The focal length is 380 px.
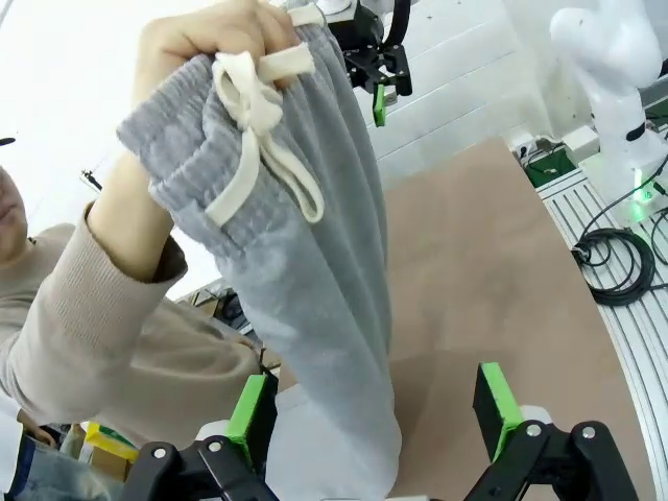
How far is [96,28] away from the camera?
4.387ft

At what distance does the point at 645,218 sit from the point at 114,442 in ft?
9.76

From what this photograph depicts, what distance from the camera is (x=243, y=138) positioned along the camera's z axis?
0.16m

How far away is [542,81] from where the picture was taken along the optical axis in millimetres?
1464

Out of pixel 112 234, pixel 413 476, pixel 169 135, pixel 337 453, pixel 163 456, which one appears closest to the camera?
pixel 163 456

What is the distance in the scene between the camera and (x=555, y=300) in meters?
0.49

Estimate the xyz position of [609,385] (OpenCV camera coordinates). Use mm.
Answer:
(353, 168, 369)

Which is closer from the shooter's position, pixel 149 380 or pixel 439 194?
pixel 149 380

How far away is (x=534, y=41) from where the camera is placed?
1.33 meters

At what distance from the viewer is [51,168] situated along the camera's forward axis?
1873 millimetres

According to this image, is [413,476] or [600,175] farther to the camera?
[600,175]

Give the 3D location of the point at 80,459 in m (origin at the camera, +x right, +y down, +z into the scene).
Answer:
(-1.900, 1.545, 2.074)

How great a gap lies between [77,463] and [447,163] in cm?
205.3

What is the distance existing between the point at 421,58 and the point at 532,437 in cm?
169.4

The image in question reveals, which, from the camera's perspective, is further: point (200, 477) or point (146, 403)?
point (146, 403)

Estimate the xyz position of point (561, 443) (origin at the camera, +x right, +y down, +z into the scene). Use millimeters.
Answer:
(65, 54, 84)

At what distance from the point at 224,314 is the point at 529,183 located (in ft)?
6.88

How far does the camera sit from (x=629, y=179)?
57.4 cm

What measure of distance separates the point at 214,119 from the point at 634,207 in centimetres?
80.6

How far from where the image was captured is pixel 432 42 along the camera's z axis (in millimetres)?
1419

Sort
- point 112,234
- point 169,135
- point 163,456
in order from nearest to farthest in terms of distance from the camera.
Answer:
point 163,456 → point 169,135 → point 112,234

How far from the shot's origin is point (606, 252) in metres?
0.60

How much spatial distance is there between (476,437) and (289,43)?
1.629 feet
